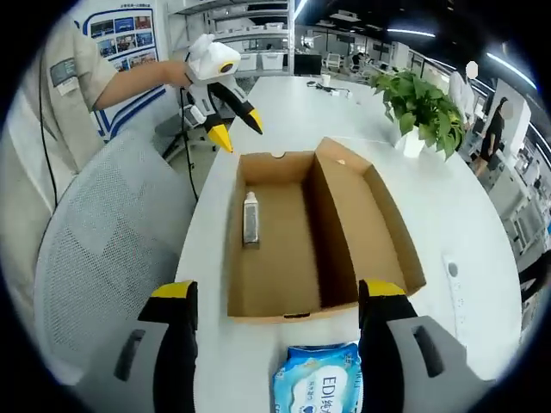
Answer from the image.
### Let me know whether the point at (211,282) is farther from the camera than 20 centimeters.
Yes

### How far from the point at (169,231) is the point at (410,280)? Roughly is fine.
46 centimeters

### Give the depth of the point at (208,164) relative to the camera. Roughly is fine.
169 centimeters

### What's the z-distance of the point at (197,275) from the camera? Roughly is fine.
28 centimeters

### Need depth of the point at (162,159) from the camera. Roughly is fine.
32 centimeters

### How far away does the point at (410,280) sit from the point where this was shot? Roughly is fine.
23 centimeters

